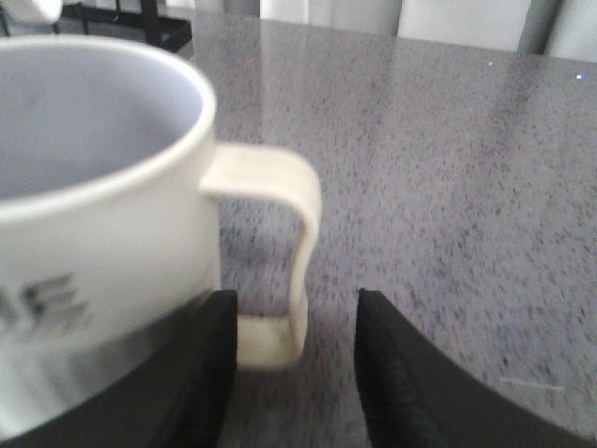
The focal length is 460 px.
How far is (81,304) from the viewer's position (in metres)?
0.092

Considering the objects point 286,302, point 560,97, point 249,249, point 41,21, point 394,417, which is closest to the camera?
point 394,417

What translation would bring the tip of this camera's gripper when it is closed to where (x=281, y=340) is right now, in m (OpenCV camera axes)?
(-0.008, 0.009, 0.033)

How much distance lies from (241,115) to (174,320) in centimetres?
20.6

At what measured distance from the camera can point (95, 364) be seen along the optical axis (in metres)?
0.105

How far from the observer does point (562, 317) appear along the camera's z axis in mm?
186

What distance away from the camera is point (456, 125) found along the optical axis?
0.306 meters

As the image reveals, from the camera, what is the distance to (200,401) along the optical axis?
74 millimetres

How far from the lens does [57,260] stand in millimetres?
83

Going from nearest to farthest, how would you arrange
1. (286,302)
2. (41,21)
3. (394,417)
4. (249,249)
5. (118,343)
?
(394,417), (118,343), (286,302), (249,249), (41,21)

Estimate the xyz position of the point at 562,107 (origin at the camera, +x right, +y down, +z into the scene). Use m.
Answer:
(0.193, -0.076, 0.335)

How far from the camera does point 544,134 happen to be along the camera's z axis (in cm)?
30.2

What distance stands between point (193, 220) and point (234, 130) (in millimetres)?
189

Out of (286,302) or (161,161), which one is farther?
(286,302)

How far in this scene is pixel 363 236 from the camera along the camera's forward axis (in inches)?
8.53

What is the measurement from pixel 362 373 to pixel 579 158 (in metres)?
0.251

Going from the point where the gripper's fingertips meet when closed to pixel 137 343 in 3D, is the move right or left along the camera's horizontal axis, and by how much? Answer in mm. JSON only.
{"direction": "left", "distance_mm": 40}

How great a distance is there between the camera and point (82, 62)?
13.2 centimetres

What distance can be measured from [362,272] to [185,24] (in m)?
0.296

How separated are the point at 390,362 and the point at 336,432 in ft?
0.259

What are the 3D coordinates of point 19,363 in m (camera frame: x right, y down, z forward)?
(-0.058, 0.032, 0.098)

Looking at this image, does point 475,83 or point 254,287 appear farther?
point 475,83

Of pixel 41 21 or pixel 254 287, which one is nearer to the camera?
pixel 254 287

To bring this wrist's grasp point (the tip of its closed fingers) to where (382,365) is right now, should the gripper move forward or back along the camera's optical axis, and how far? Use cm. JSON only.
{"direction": "back", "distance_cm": 3.7}

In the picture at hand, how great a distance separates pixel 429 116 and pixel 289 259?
17.0cm

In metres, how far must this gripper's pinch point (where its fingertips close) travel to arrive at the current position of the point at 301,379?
0.049

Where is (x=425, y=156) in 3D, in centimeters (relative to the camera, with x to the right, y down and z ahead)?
(7.8, -3.4, 27.5)
